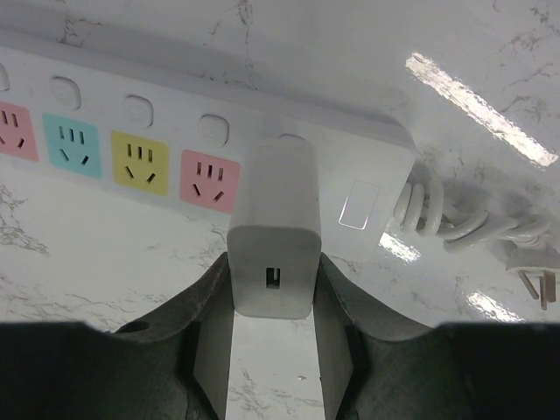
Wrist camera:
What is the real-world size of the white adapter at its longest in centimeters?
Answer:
7.4 cm
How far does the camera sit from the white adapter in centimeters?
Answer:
11.8 cm
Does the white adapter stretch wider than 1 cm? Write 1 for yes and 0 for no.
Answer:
1
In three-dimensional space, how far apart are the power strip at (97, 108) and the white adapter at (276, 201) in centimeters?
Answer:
12.7 cm
